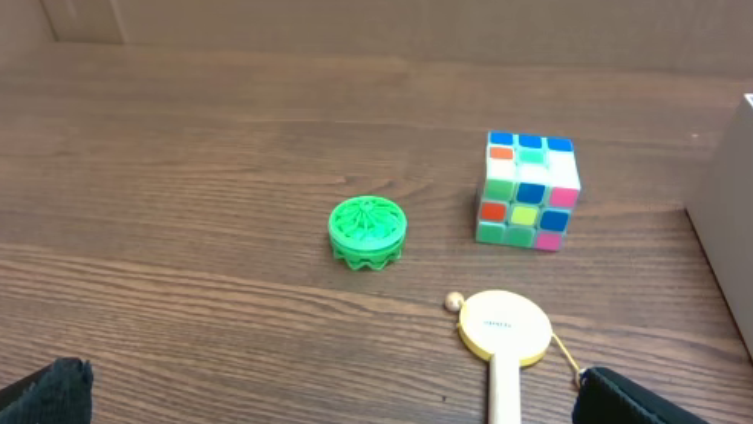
From the camera's view, which side of the green toy at (368, 221) should you push, right or left, to slide it toward the coloured puzzle cube at (530, 182)?

left

In a mirror-image copy of this photo, is the green toy at (368, 221) to the right or left of the coloured puzzle cube at (530, 182)?

right

